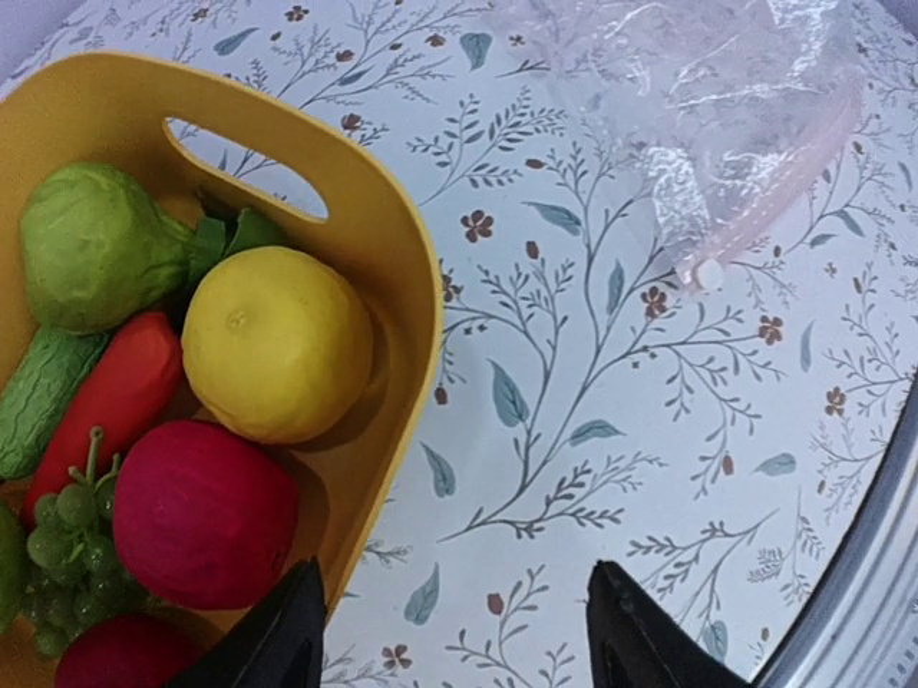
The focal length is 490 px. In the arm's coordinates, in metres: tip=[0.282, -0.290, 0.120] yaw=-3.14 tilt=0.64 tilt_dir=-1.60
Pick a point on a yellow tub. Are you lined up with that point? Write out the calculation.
Yellow tub: pixel (101, 106)
Where the gripper would land, going straight down: (452, 505)
Error right in the picture ~ -0.145 m
Error up in the picture ~ 0.155 m
Picture right, in the arm's axes = (cos(yaw), sin(yaw)) = (cos(-3.14), sin(-3.14)) = (-1.000, -0.002)
Picture up, in the arm's axes = (-sin(yaw), cos(yaw)) = (0.002, -1.000)
Move = error right * picture right + error up * picture up = -0.145 * (-1.000, -0.002) + 0.155 * (0.002, -1.000) = (0.145, -0.155) m
Target = tip + move = (0.282, -0.290) + (0.145, -0.155) = (0.427, -0.445) m
Distance to move = sqrt(0.145**2 + (-0.155)**2) = 0.212 m
Lined up (within 0.02 m)? 0.212 >= 0.02, so no
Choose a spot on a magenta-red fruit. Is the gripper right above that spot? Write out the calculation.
Magenta-red fruit: pixel (205, 508)
Where the gripper would land, going straight down: (452, 505)
Error right in the picture ~ -0.085 m
Error up in the picture ~ 0.004 m
Picture right, in the arm's axes = (cos(yaw), sin(yaw)) = (cos(-3.14), sin(-3.14)) = (-1.000, -0.002)
Picture up, in the arm's axes = (-sin(yaw), cos(yaw)) = (0.002, -1.000)
Move = error right * picture right + error up * picture up = -0.085 * (-1.000, -0.002) + 0.004 * (0.002, -1.000) = (0.085, -0.004) m
Target = tip + move = (0.282, -0.290) + (0.085, -0.004) = (0.367, -0.294) m
Distance to move = sqrt(0.085**2 + (-0.004)**2) = 0.085 m
Lined up (within 0.02 m)? 0.085 >= 0.02, so no
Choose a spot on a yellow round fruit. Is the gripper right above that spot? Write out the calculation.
Yellow round fruit: pixel (276, 336)
Where the gripper would land, going straight down: (452, 505)
Error right in the picture ~ -0.059 m
Error up in the picture ~ 0.063 m
Picture right, in the arm's axes = (cos(yaw), sin(yaw)) = (cos(-3.14), sin(-3.14)) = (-1.000, -0.002)
Picture up, in the arm's axes = (-sin(yaw), cos(yaw)) = (0.002, -1.000)
Move = error right * picture right + error up * picture up = -0.059 * (-1.000, -0.002) + 0.063 * (0.002, -1.000) = (0.059, -0.063) m
Target = tip + move = (0.282, -0.290) + (0.059, -0.063) = (0.341, -0.353) m
Distance to move = sqrt(0.059**2 + (-0.063)**2) = 0.086 m
Lined up (within 0.02 m)? 0.086 >= 0.02, so no
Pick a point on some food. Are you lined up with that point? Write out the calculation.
Food: pixel (59, 359)
Where the gripper would land, going straight down: (452, 505)
Error right in the picture ~ -0.185 m
Error up in the picture ~ 0.058 m
Picture right, in the arm's axes = (cos(yaw), sin(yaw)) = (cos(-3.14), sin(-3.14)) = (-1.000, -0.002)
Picture up, in the arm's axes = (-sin(yaw), cos(yaw)) = (0.002, -1.000)
Move = error right * picture right + error up * picture up = -0.185 * (-1.000, -0.002) + 0.058 * (0.002, -1.000) = (0.185, -0.058) m
Target = tip + move = (0.282, -0.290) + (0.185, -0.058) = (0.467, -0.348) m
Distance to move = sqrt(0.185**2 + (-0.058)**2) = 0.194 m
Lined up (within 0.02 m)? 0.194 >= 0.02, so no
